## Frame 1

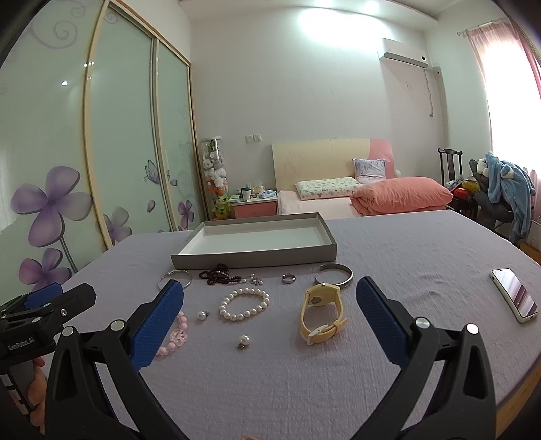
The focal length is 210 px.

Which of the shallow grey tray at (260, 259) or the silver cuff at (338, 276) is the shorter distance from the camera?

silver cuff

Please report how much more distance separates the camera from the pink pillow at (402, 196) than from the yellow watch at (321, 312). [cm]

89.7

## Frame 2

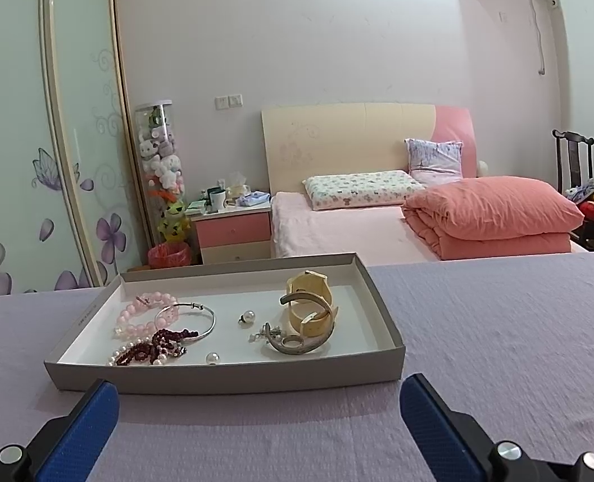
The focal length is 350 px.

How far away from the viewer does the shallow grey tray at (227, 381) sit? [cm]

25.1

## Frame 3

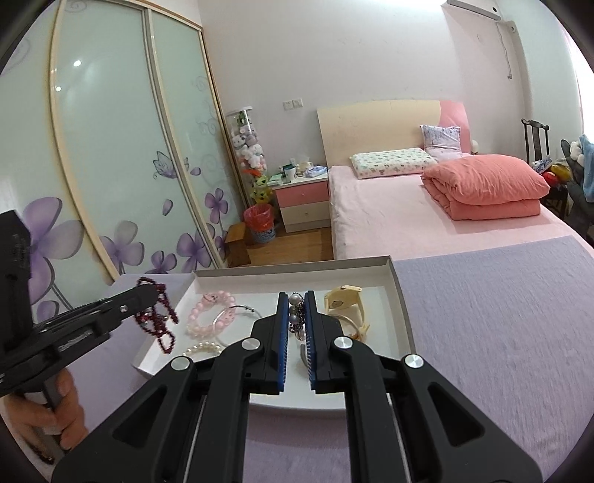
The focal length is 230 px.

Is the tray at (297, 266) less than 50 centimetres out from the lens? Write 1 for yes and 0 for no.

1

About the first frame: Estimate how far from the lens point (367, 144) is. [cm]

217.5

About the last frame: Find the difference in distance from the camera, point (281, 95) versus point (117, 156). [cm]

95.0

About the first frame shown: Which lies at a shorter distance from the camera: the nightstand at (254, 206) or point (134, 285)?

point (134, 285)

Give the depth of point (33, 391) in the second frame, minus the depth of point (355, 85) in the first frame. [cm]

-176.2

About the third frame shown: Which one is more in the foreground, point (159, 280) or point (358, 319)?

point (358, 319)

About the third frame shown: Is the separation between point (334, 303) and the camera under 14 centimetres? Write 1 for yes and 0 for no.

0

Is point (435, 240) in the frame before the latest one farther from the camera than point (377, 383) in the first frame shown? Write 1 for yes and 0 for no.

1

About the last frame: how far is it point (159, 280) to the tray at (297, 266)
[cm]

32.2

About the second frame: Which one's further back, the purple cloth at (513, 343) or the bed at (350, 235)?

bed

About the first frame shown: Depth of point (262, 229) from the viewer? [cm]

55.5

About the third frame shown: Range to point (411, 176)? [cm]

145.7

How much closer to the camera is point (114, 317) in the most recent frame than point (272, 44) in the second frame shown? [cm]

189.4

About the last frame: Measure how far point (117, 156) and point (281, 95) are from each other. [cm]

151.0

